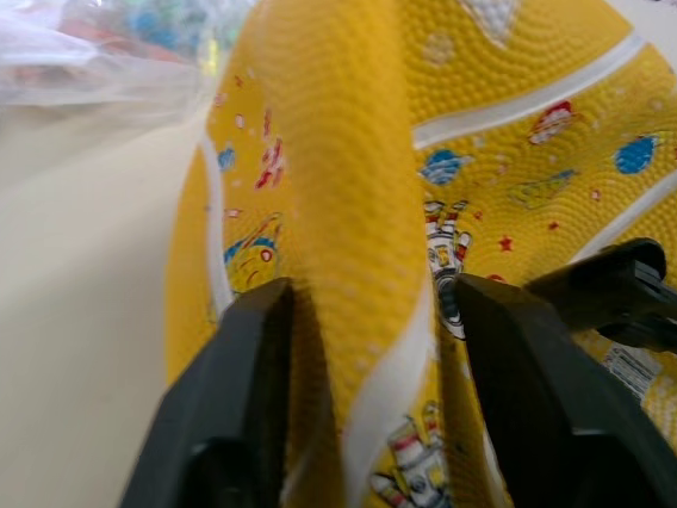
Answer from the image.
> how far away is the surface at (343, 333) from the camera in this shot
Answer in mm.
Estimated at 68 millimetres.
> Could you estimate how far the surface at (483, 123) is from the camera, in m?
The surface at (483, 123) sits about 0.098 metres away.
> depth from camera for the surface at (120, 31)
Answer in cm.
Looks like 37.8 centimetres.
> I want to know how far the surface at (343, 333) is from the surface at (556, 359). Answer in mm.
29 millimetres or so.
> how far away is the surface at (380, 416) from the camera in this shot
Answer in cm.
It's about 6.4 centimetres away.
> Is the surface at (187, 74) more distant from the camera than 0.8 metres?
No.
